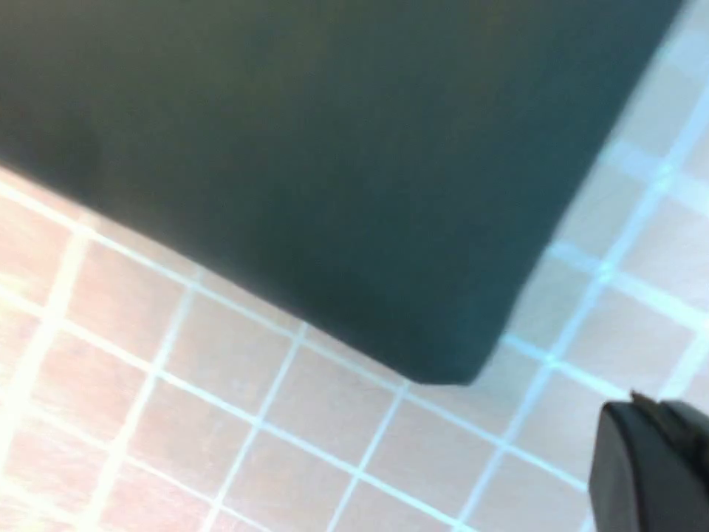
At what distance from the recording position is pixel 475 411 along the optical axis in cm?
28.0

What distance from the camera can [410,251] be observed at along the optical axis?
0.259 metres

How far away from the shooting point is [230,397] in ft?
0.962

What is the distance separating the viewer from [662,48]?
9.61 inches

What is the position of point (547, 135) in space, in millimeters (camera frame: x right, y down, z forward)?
(73, -49, 249)

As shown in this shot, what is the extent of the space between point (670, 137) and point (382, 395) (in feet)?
0.508

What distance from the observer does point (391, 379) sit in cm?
28.3

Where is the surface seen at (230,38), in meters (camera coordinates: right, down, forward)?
(-0.046, -0.085, 0.257)

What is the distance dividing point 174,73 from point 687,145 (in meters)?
0.198

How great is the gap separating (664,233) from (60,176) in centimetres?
24.0

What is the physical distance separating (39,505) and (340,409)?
0.144 meters

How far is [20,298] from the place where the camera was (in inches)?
11.78

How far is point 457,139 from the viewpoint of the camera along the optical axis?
251 mm

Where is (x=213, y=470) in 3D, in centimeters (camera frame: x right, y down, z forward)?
(-6.2, 9.0, 29.8)

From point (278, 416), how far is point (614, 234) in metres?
0.159

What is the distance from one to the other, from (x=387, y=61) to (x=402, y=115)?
20 mm

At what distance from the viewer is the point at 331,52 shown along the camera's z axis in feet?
0.830

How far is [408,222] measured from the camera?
0.258m
